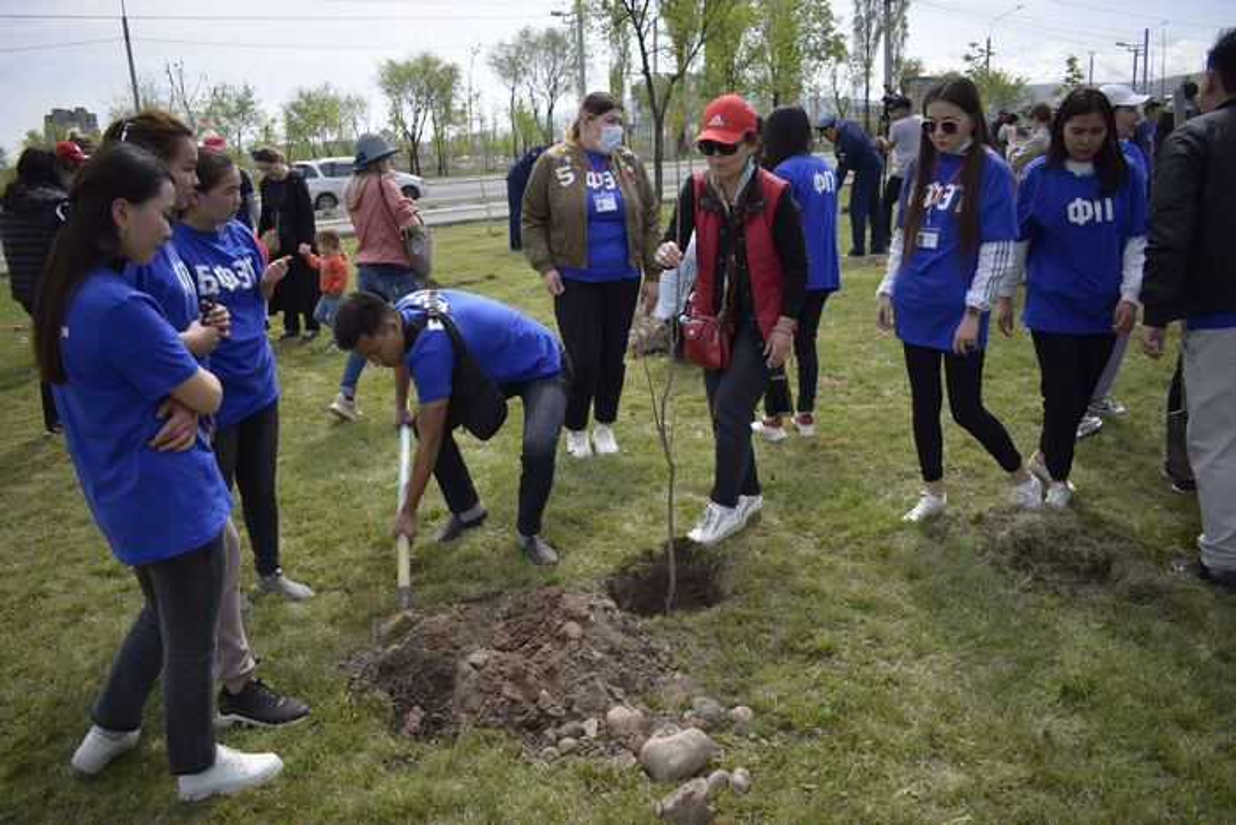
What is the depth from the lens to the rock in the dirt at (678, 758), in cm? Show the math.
Edges: (640, 765), (717, 745)
Actual size across the view ~ 25.7 cm
Apparent size = sqrt((717 - 640)**2 + (765 - 745)**2) = 80 px
Focal length ~ 860 px
Depth = focal length * actual size / apparent size = 860 * 25.7 / 80 = 276.3 cm
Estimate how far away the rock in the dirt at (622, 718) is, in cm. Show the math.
Edges: (605, 720), (645, 720)
Actual size across the view ~ 13.9 cm
Apparent size = 645 - 605 = 40 px
Depth = focal length * actual size / apparent size = 860 * 13.9 / 40 = 298.9 cm
